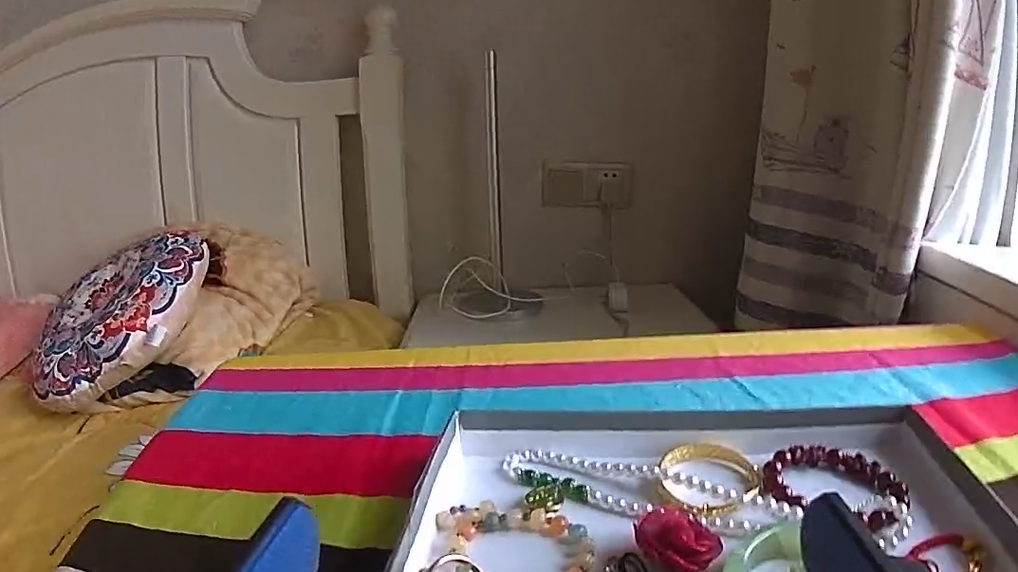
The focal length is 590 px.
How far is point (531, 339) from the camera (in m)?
0.910
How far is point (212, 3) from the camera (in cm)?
82.2
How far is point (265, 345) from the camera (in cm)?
85.9
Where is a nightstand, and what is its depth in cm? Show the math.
Position in the image: (575, 311)
Edges: (410, 322), (698, 308)
Size in pixels = √((698 − 410)² + (322 − 308)²) = 288 px
Actual size ≈ 51.0 cm
Depth = focal length × actual size / size in pixels = 590 × 51.0 / 288 = 104.5 cm
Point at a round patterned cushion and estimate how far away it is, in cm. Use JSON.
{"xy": [112, 324], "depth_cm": 62.8}
